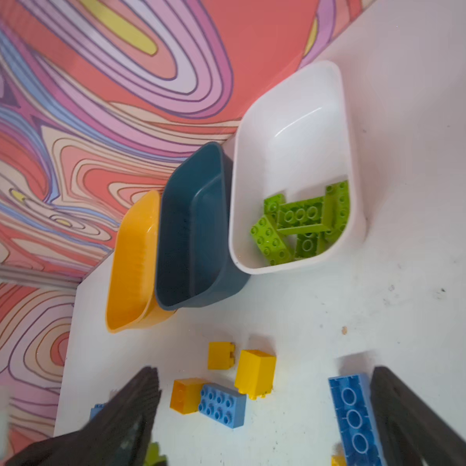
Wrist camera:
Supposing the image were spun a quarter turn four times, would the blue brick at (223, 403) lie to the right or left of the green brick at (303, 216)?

left

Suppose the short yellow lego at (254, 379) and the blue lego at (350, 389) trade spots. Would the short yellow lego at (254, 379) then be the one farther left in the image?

no

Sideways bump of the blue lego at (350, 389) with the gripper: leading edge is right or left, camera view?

right

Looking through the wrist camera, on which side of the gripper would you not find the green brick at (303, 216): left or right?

left

